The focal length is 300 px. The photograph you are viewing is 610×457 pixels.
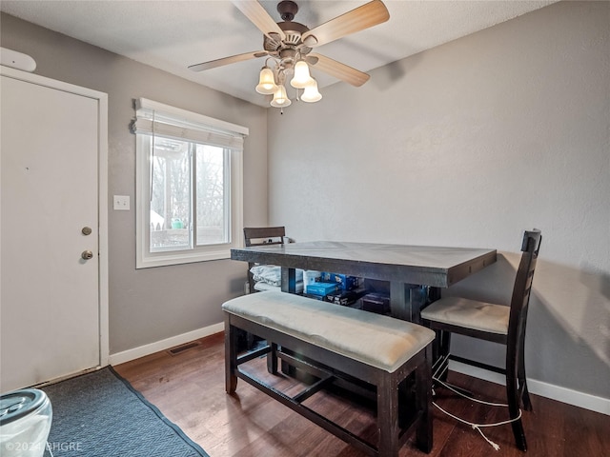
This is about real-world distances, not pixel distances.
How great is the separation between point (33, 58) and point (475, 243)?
3104 mm

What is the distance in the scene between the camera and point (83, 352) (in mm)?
2072

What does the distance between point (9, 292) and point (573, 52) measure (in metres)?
3.59

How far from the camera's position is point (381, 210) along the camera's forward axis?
2.44m

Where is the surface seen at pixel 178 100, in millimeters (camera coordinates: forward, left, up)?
(2562, 1096, 1113)

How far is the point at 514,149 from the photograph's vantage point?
1853 millimetres

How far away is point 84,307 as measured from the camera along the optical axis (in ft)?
6.80

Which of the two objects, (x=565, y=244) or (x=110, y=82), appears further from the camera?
(x=110, y=82)

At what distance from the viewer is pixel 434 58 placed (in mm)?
2156

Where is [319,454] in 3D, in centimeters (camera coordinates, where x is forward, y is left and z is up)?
(133, -7, -102)

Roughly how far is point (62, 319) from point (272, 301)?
1.47 meters

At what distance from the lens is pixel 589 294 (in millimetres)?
1645

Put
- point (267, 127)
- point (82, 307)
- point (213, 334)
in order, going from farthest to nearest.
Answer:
point (267, 127), point (213, 334), point (82, 307)

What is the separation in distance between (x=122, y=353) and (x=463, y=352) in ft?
8.19

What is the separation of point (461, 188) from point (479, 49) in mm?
921

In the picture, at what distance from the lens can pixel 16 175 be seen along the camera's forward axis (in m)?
1.80

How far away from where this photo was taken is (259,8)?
1.28 meters

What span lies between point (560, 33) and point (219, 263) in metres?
2.98

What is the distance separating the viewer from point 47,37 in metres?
1.92

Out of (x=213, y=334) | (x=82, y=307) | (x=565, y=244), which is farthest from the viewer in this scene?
(x=213, y=334)

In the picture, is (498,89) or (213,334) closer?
(498,89)

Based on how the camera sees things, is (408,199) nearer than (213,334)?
Yes

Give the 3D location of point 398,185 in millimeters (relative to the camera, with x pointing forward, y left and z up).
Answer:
(2346, -746, 345)
